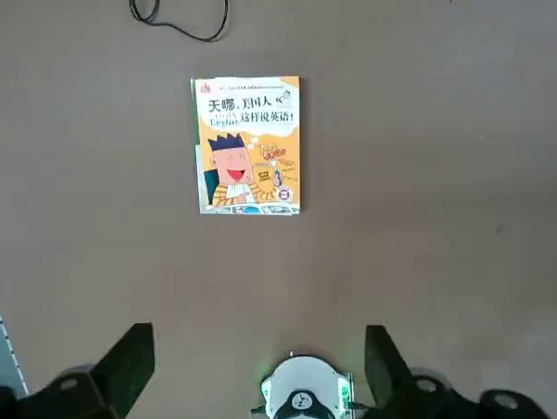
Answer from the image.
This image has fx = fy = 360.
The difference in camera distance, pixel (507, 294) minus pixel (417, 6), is 123 mm.
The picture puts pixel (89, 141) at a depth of 680 mm.
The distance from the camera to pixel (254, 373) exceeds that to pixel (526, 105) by 200 mm.
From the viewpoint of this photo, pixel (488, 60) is 583 mm away.
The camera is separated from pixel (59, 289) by 779 mm.
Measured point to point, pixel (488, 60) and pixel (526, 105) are 102 mm apart.
